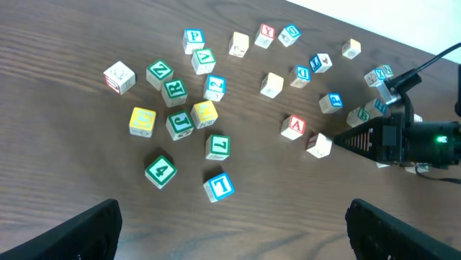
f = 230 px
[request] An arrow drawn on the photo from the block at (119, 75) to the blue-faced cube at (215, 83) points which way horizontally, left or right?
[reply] right
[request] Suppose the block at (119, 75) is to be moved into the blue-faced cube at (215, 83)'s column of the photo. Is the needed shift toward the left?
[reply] no
